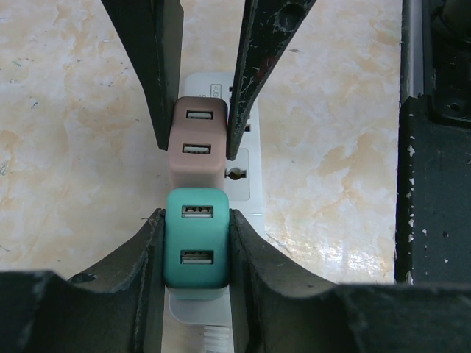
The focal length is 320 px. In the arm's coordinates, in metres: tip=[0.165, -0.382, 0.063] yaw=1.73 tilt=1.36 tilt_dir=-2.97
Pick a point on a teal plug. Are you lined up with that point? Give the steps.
Teal plug: pixel (198, 206)
Spot straight below the gripper: (198, 217)
Gap right in the image: about 0.001 m
Gap up in the image: about -0.004 m
Image right, in the arm's axes = (cos(yaw), sin(yaw)) = (cos(1.73), sin(1.73)) = (-0.159, 0.987)
Image up, in the arm's axes = (-sin(yaw), cos(yaw)) = (-0.987, -0.159)
Move = gap right * image right + gap up * image up = 0.001 * (-0.159, 0.987) + (-0.004) * (-0.987, -0.159) = (0.004, 0.002) m
New position = tip + move = (0.165, -0.382) + (0.004, 0.002) = (0.169, -0.380) m
Distance to move = sqrt(0.004^2 + 0.002^2) = 0.004 m
Lined up (within 0.02 m)? 0.004 < 0.02, so yes
